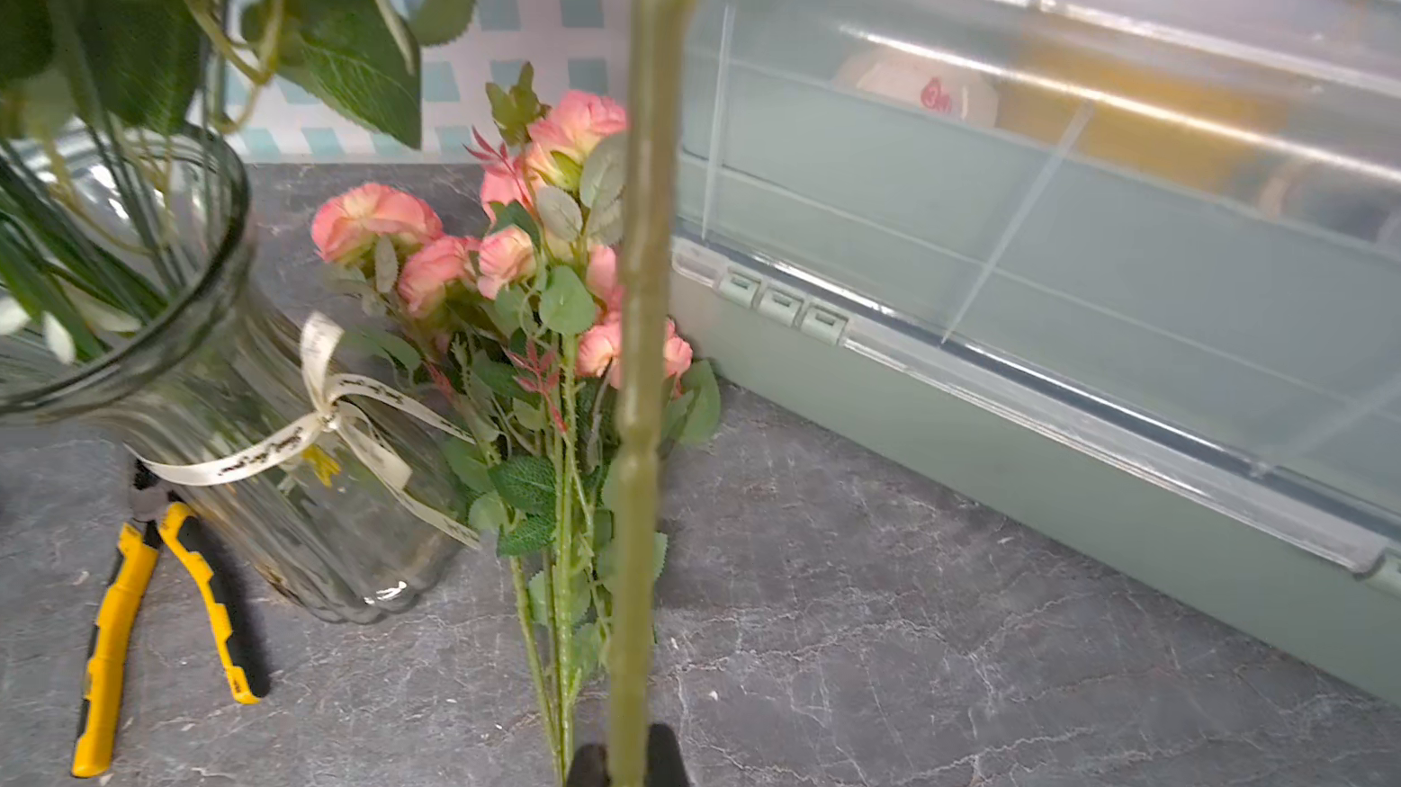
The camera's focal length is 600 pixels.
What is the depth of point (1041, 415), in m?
0.235
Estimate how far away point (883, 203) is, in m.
0.230
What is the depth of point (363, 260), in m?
0.371
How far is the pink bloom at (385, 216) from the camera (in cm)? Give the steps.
True size ≈ 6.9 cm
Edge pixels: (312, 236), (427, 205)
Apparent size = √((427 - 312)² + (236 - 205)²) = 119 px
Depth = focal length × true size / apparent size = 600 × 6.9 / 119 = 34.8 cm
